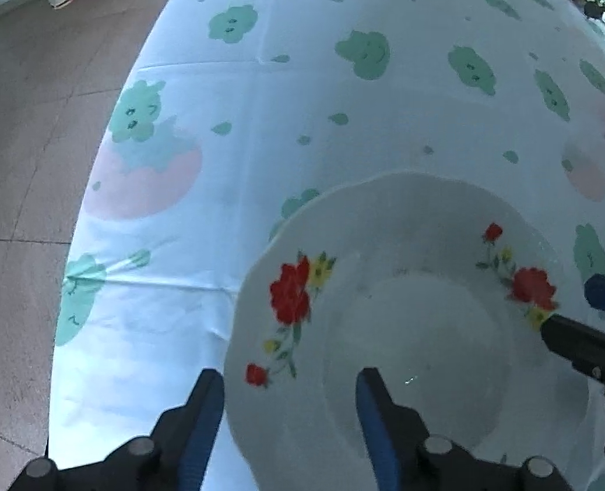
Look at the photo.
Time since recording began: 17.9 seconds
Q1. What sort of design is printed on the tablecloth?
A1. Green cartoon faces, small leaves and pink shapes

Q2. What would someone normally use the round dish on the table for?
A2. It is normally used for serving or holding food.

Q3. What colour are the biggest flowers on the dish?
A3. The biggest flowers are red.

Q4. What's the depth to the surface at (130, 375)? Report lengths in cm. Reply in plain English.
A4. I'd say 16.8 centimetres.

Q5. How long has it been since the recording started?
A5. It has been 17.9 seconds since the recording began.

